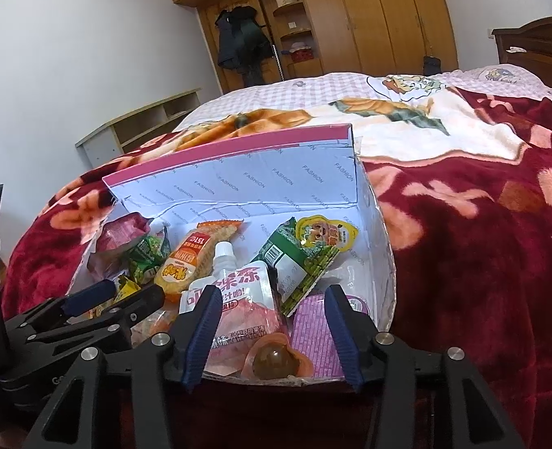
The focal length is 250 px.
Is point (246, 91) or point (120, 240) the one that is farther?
point (246, 91)

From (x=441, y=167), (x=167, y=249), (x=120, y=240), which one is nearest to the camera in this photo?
(x=120, y=240)

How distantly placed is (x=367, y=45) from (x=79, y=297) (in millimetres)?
2927

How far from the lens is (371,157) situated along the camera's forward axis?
34.5 centimetres

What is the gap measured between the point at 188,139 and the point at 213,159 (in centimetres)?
43.3

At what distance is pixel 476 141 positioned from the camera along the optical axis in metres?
0.322

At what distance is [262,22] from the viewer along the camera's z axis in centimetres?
239.5

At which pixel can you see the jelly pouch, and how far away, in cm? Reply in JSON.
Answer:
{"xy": [241, 311], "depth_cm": 14.5}

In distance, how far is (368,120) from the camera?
0.479m

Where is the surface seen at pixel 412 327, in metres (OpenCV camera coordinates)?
(0.090, 0.068, 0.138)

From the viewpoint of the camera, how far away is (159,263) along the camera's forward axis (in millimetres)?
219

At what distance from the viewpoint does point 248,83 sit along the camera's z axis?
2.945m

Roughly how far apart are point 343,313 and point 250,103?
904mm

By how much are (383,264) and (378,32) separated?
2873 millimetres

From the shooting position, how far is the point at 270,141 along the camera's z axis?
0.192 m

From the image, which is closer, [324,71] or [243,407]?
[243,407]

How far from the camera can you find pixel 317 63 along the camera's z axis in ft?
7.880

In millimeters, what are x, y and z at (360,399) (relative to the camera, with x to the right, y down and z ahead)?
(52, 106, 119)
